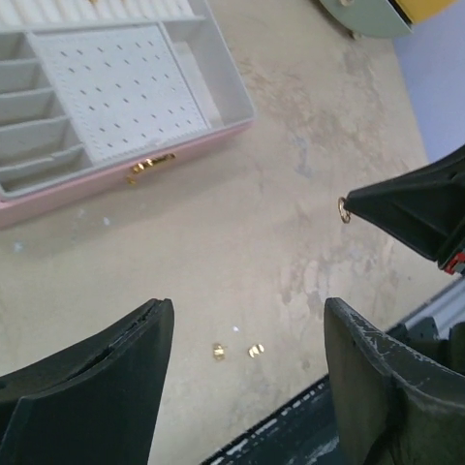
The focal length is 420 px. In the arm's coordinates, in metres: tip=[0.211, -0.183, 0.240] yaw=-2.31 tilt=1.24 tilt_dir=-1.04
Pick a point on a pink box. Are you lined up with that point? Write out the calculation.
Pink box: pixel (44, 133)
Spot straight below the gripper: (60, 335)
Gap right in the image ≈ -0.048 m
Gap up in the image ≈ 0.120 m
Image right, in the arm's axes = (cos(yaw), sin(yaw)) = (cos(-2.31), sin(-2.31)) = (-0.674, -0.739)
Image up, in the arm's axes = (-sin(yaw), cos(yaw)) = (0.739, -0.674)
Move = gap right · image right + gap up · image up = -0.048 · (-0.674, -0.739) + 0.120 · (0.739, -0.674) = (0.121, -0.045) m
Target = tip + move = (0.211, -0.183) + (0.121, -0.045) = (0.332, -0.228) m
Length of the move = √(0.121² + (-0.045)²) = 0.129 m
Lined up (within 0.02 m)? 0.129 ≥ 0.02, so no
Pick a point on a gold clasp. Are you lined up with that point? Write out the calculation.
Gold clasp: pixel (149, 164)
Spot straight below the gripper: (60, 335)
Gap right in the image ≈ 0.024 m
Gap up in the image ≈ 0.122 m
Image right, in the arm's axes = (cos(yaw), sin(yaw)) = (cos(-2.31), sin(-2.31)) = (-0.674, -0.739)
Image up, in the arm's axes = (-sin(yaw), cos(yaw)) = (0.739, -0.674)
Move = gap right · image right + gap up · image up = 0.024 · (-0.674, -0.739) + 0.122 · (0.739, -0.674) = (0.074, -0.100) m
Target = tip + move = (0.211, -0.183) + (0.074, -0.100) = (0.285, -0.283) m
Length of the move = √(0.074² + (-0.100)²) = 0.124 m
Lined up (within 0.02 m)? 0.124 ≥ 0.02, so no
